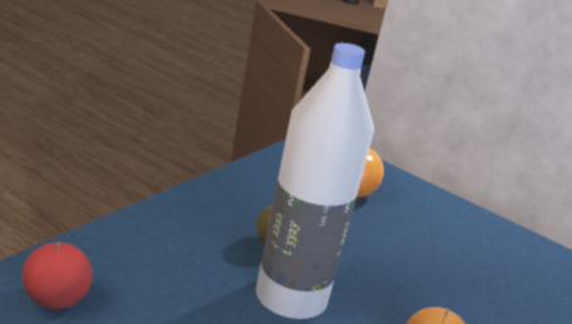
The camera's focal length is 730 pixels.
How far apart, point to point, are the spot at pixel column 55, row 222 and the bottle seen at column 316, row 190? I need it in mm.
1774
From the viewpoint of this shot, is the spot at pixel column 140, row 319 under 1700 millimeters away?
yes
Estimate how far from the lens the bottle seen at column 316, row 190 is. I need it in mm.
754
how far between the spot at pixel column 307, row 206 and the spot at pixel column 140, row 319
I need it in mm.
221
What is the distance between the camera and the spot at pixel column 122, row 226? I need it in mm.
933
Tell me the distance between the spot at pixel column 323, row 304 and the spot at pixel column 122, row 226. I need it in mm.
284
What is the distance between the spot at pixel column 348, row 58 and the spot at pixel column 303, row 307, measured point to point? I need it in mm.
292
If I'm looking through this camera, how far away is the spot at pixel column 303, row 307? I need it in mm.
827
